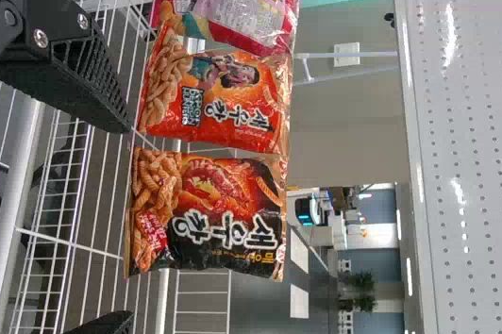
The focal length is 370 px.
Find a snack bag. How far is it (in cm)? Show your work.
Pixel: (204, 212)
Endpoints: (128, 211), (285, 217)
Span in pixels = √((285 - 128)² + (217 - 211)²) = 157 px
Real span ≈ 19.5 cm
Distance from the camera = focal length · real span / span in pixels = 370 · 19.5 / 157 = 46.0 cm
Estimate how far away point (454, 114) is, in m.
0.495
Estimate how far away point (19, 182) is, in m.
0.310
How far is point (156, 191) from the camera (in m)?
0.453
